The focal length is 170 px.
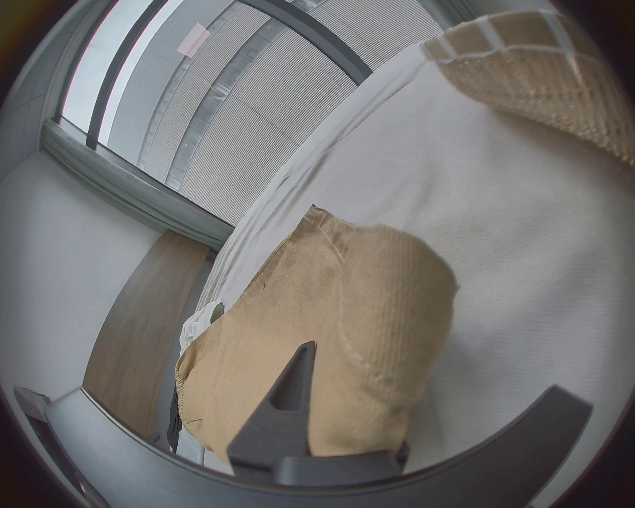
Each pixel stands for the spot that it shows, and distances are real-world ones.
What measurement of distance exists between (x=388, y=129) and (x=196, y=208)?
1.318m

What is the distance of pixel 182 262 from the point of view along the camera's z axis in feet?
3.352

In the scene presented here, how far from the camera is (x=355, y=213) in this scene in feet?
0.536

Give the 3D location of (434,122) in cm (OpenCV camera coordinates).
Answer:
(12.4, -13.9, 12.9)

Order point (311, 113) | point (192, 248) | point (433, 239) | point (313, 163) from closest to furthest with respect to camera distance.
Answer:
point (433, 239) < point (313, 163) < point (311, 113) < point (192, 248)

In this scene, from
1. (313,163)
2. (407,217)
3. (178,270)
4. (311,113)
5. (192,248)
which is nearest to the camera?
(407,217)

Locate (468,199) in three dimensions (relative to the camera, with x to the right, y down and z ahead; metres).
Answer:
(0.091, -0.033, 0.079)

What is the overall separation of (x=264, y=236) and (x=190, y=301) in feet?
3.134

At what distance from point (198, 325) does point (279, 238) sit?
0.388 m

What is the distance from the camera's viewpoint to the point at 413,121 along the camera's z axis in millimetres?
160

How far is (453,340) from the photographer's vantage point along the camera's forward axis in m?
0.060

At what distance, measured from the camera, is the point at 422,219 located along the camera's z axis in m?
0.102

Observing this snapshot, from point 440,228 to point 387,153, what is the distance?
130 mm

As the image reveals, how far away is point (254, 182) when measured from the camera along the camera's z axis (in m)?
1.065

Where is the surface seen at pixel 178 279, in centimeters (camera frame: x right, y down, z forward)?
(-90.4, 16.1, 93.2)

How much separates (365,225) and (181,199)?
140.2 centimetres

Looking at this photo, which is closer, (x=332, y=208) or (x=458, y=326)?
(x=458, y=326)

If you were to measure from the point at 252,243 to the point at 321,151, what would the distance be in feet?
0.963

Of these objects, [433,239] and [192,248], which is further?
[192,248]

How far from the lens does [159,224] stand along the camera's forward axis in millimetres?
1003

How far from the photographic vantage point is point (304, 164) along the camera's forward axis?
1.461 ft

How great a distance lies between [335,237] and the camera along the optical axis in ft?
0.520

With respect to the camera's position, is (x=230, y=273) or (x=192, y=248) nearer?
(x=230, y=273)
